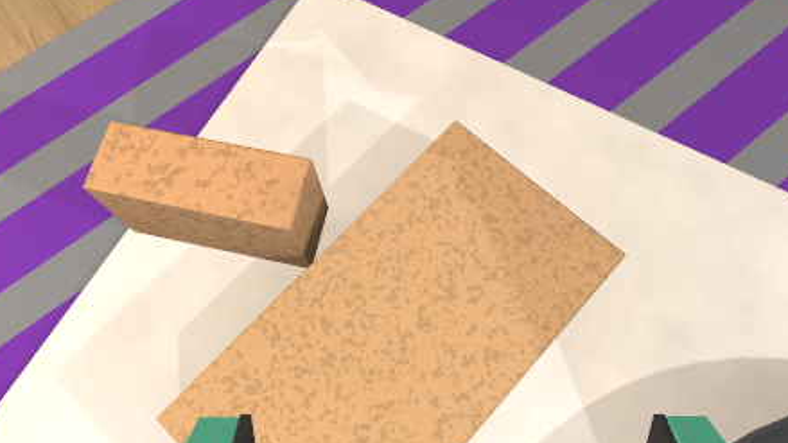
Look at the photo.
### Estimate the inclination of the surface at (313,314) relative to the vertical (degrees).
90

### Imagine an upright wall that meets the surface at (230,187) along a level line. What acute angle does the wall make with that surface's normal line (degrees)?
0

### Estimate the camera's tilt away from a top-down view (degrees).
20

